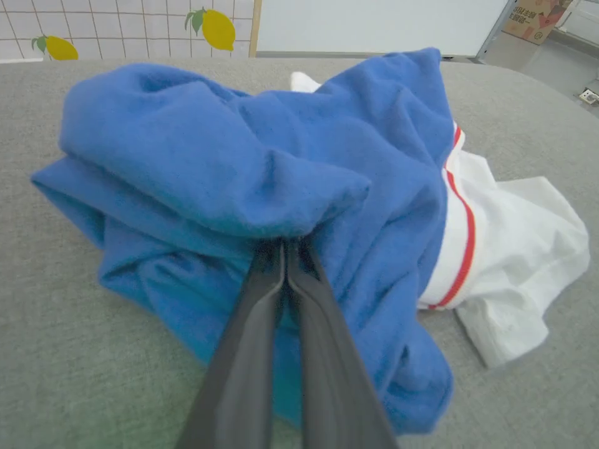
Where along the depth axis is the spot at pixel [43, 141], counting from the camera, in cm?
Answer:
approximately 14 centimeters
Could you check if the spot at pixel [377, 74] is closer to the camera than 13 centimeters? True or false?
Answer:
false
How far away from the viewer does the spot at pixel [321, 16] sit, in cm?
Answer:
approximately 90 centimeters
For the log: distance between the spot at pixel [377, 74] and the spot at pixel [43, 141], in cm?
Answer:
approximately 18 centimeters
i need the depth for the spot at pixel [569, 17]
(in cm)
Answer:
approximately 217 centimeters
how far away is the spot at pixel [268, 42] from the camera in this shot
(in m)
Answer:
approximately 0.89 meters
